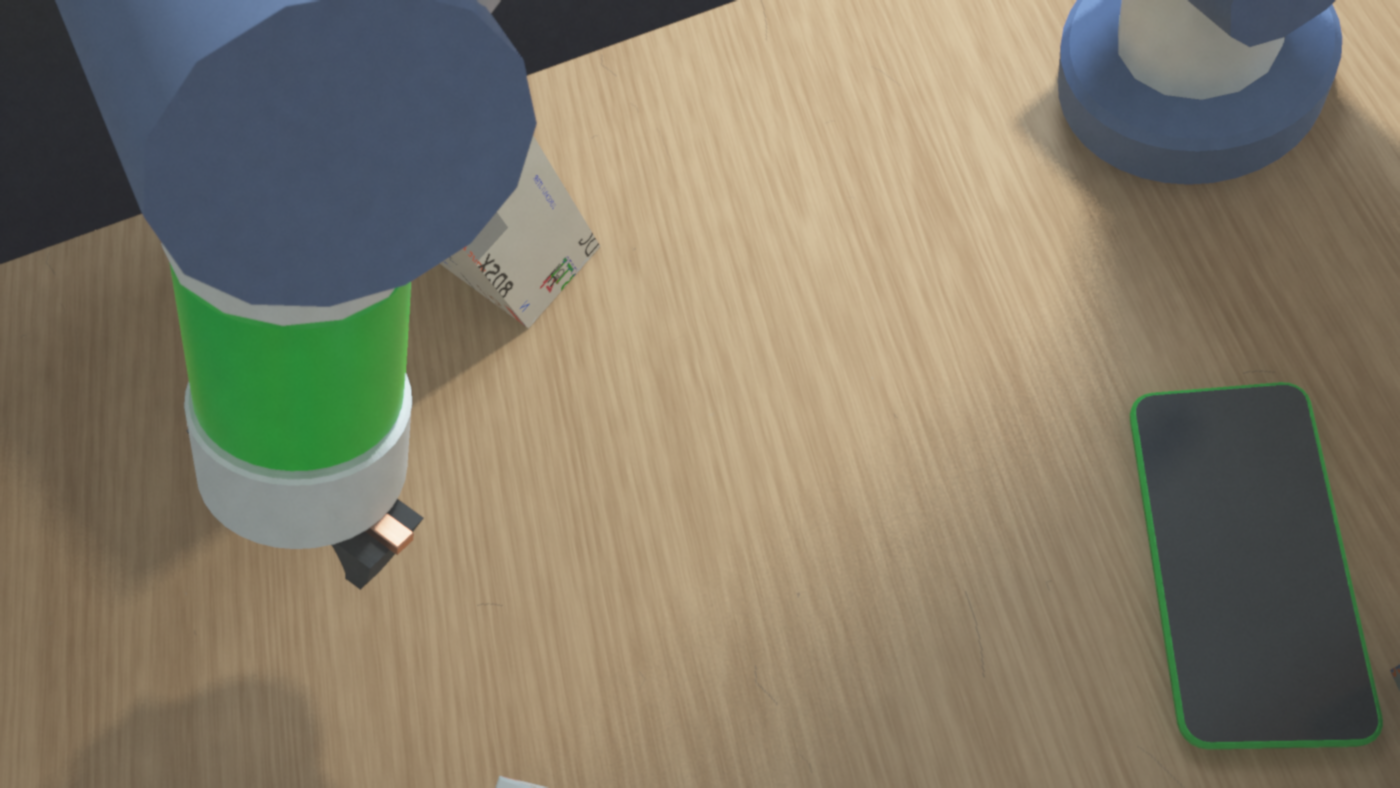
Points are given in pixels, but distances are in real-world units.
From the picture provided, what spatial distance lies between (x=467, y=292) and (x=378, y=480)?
0.759 ft

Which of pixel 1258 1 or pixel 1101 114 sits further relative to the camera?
pixel 1101 114

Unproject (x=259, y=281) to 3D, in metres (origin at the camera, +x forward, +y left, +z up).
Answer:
(0.282, 0.109, 0.028)

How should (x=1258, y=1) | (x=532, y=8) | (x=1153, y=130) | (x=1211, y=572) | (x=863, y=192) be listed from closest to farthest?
(x=1258, y=1)
(x=1211, y=572)
(x=1153, y=130)
(x=863, y=192)
(x=532, y=8)

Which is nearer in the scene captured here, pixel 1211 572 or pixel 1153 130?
pixel 1211 572

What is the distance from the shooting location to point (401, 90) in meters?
0.259

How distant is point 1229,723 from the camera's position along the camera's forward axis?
0.442 meters

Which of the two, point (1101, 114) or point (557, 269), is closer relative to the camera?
point (1101, 114)

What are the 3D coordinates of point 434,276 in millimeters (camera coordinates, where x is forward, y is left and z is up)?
(629, 147, 65)

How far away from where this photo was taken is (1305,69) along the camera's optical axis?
0.516 m

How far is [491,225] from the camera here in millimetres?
532

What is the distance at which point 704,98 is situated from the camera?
0.634 metres

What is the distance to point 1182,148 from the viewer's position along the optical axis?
1.701ft

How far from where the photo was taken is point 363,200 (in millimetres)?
279

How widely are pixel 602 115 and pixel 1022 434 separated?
298mm

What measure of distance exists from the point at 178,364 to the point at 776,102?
1.208 feet

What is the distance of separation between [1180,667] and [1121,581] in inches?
1.66

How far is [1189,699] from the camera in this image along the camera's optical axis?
44.9 centimetres

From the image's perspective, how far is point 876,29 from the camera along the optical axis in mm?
625

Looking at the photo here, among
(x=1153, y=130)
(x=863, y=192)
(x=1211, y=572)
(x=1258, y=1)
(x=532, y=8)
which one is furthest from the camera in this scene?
(x=532, y=8)

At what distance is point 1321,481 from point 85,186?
0.852 m

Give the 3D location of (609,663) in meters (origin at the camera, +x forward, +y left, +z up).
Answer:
(0.518, 0.041, -0.123)

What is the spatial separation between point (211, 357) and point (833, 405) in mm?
291
